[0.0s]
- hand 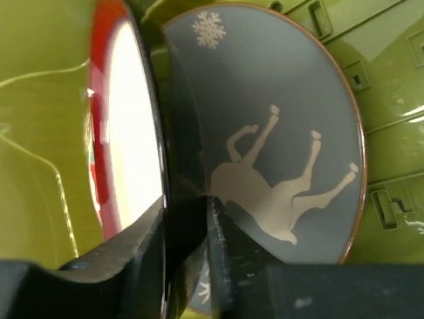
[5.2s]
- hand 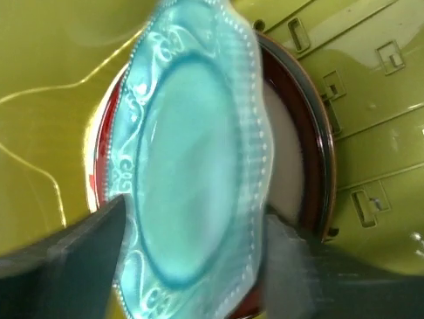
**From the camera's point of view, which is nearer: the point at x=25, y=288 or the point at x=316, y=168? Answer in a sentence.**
The point at x=25, y=288 and the point at x=316, y=168 differ in depth, and the closer of them is the point at x=25, y=288.

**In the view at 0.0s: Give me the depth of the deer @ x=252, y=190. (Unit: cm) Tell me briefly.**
The camera is separated from the deer @ x=252, y=190 by 22.2 cm.

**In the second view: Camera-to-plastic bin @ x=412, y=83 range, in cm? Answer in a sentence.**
The plastic bin @ x=412, y=83 has a depth from the camera of 19.5 cm.

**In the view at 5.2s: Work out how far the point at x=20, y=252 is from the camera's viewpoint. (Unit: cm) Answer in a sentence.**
Measured from the camera, the point at x=20, y=252 is 8.2 cm away.

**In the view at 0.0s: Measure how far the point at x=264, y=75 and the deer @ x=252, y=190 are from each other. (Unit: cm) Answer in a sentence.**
The distance of the point at x=264, y=75 from the deer @ x=252, y=190 is about 7.3 cm.

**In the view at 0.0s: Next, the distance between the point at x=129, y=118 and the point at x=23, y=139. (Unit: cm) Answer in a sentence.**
The point at x=23, y=139 lies at a distance from the point at x=129, y=118 of about 14.6 cm.

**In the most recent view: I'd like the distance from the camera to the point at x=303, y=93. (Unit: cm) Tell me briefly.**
The depth at the point at x=303, y=93 is 17.5 cm.

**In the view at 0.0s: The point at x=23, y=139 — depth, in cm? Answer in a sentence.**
Looking through the camera, the point at x=23, y=139 is about 31.5 cm away.

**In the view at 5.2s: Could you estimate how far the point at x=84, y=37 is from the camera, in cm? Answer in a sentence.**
The photo places the point at x=84, y=37 at a depth of 28.0 cm.

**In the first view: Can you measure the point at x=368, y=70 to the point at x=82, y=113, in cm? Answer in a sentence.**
The direct distance between the point at x=368, y=70 and the point at x=82, y=113 works out to 27.0 cm.

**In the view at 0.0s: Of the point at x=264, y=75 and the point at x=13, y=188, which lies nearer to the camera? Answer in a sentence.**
Looking at the point at x=264, y=75 and the point at x=13, y=188, what sits nearer the lens is the point at x=264, y=75.

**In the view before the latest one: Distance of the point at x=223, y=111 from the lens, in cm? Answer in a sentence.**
The photo places the point at x=223, y=111 at a depth of 23.2 cm.

